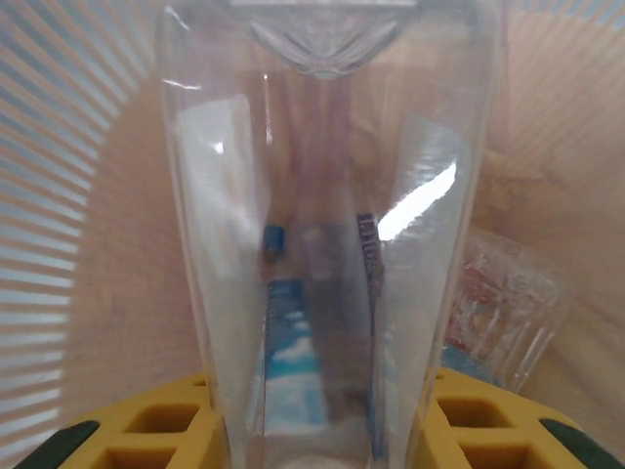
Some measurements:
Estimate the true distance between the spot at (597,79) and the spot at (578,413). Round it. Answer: 16 cm or so.
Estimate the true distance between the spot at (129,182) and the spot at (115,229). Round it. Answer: 2 cm or so.
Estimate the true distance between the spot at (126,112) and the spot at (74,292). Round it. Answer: 6 cm or so.
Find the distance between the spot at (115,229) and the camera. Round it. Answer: Around 14 cm.
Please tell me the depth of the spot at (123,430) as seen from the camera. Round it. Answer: It's 6 cm away.
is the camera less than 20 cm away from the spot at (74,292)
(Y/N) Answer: Y
